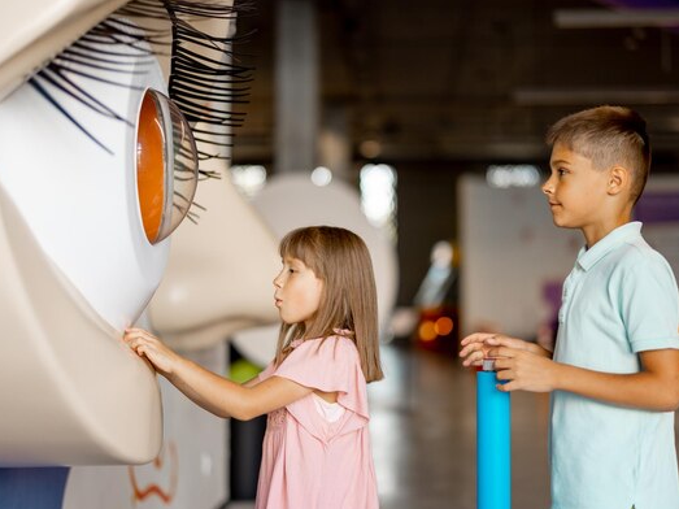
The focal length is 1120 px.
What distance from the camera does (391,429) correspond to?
26.0 ft

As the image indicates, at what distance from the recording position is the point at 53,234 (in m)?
1.21

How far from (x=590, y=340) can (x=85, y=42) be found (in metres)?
0.83

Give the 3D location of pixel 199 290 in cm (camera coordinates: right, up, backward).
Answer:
(-27, -7, -213)

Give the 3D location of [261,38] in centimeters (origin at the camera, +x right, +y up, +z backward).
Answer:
(-88, 244, -1262)

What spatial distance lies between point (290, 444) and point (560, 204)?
56 centimetres

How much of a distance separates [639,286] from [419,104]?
51.6 feet

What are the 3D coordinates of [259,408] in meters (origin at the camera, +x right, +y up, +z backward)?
(-0.12, -0.23, -1.67)

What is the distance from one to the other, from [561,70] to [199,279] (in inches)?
488

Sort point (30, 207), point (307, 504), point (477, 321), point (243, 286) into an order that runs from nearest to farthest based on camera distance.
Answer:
point (30, 207) → point (307, 504) → point (243, 286) → point (477, 321)

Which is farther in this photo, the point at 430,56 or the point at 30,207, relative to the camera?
the point at 430,56

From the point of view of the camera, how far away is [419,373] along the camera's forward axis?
13.1 metres

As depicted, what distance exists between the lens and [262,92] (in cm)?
1610

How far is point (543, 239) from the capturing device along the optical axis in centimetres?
1527

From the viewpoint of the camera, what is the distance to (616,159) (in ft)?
5.35

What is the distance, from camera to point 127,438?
4.12 ft

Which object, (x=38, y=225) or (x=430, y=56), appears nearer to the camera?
(x=38, y=225)

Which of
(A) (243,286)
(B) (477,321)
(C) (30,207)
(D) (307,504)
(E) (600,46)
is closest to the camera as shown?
(C) (30,207)

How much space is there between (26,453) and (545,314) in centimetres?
1415

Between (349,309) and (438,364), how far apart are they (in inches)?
502

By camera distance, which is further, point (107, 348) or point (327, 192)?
point (327, 192)

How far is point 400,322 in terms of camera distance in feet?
39.1

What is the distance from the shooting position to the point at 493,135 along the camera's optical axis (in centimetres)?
2010
